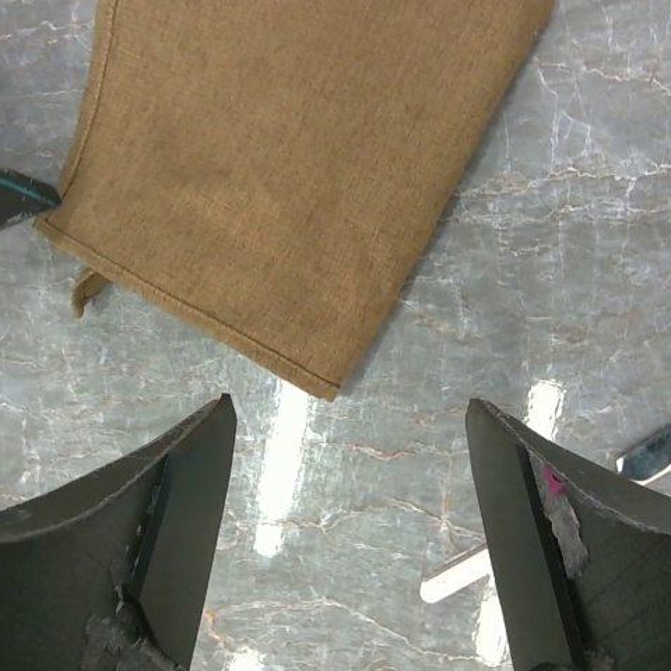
[request] Exercise: find the lateral displacement from the fingertips to the brown cloth seen at column 270, row 153. Reply in plain English.
[reply] I need to move sideways to line up with the brown cloth seen at column 270, row 153, and the move is 0.046 metres to the left.
[request] how far ahead of the gripper tips is the brown cloth seen at column 270, row 153 along its axis
Reply in plain English.
[reply] The forward offset of the brown cloth seen at column 270, row 153 from the gripper's fingertips along the gripper's pointing direction is 0.202 metres.
